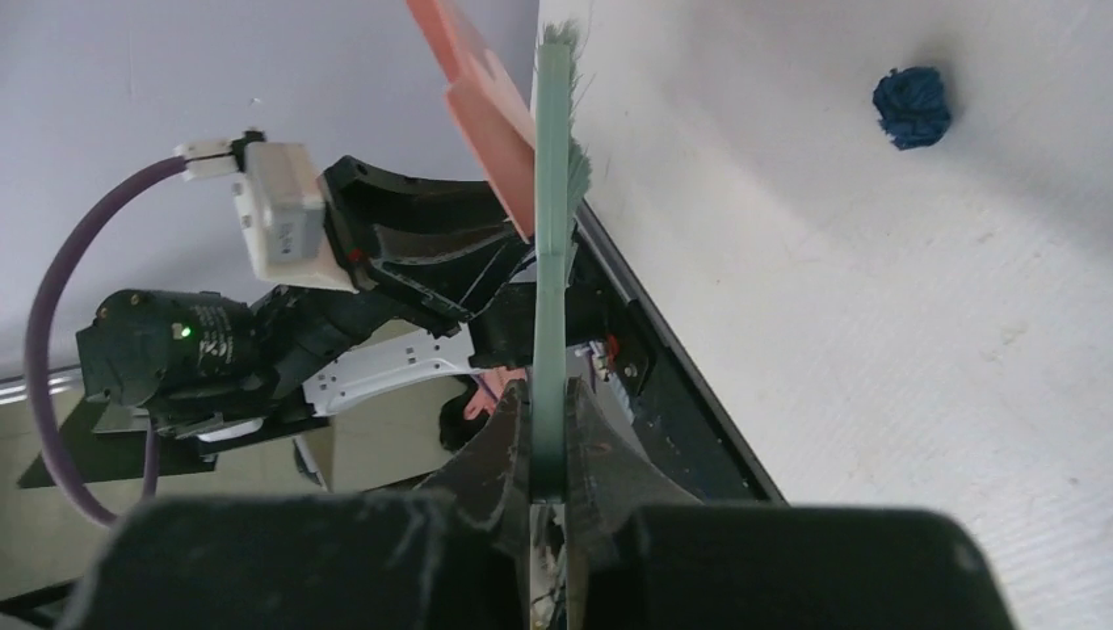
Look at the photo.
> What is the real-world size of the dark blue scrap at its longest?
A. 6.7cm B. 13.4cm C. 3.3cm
C
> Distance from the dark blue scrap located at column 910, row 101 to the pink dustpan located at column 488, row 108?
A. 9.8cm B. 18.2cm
B
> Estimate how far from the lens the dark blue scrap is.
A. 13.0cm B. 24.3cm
B
